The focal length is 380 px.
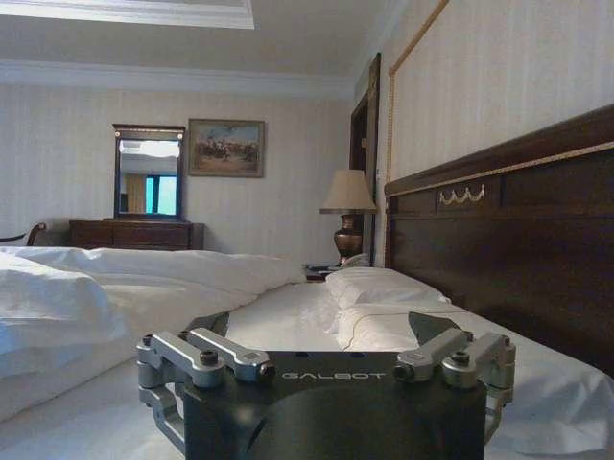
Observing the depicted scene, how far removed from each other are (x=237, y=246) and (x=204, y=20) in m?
2.134

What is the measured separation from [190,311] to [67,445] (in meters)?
0.606

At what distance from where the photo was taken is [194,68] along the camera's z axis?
388.8cm

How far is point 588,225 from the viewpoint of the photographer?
79.5 centimetres

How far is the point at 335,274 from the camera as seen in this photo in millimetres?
2015

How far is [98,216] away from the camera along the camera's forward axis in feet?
12.920

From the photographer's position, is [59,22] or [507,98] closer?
[507,98]

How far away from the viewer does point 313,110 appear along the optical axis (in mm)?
4033

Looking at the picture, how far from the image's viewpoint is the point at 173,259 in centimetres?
128.3

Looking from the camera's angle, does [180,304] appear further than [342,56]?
No

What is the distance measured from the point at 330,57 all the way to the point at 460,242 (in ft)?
9.071

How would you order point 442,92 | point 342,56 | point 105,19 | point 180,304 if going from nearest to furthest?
point 180,304 → point 442,92 → point 105,19 → point 342,56

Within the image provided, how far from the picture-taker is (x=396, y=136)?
2.376 m

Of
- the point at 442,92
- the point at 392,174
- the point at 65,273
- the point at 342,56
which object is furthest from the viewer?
the point at 342,56

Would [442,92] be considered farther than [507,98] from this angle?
Yes

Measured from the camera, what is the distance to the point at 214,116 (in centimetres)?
397.7

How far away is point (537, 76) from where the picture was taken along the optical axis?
103.2 centimetres

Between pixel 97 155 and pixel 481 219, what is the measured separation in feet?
12.848

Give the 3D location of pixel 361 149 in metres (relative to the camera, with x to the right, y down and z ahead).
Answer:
(0.602, -0.867, 3.904)

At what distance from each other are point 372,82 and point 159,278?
2435 mm

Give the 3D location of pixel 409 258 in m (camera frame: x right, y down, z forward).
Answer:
(0.550, 0.135, 1.951)

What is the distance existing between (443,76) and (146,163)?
319.9cm

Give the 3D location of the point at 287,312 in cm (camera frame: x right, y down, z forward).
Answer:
(-6.3, 32.0, 149.2)
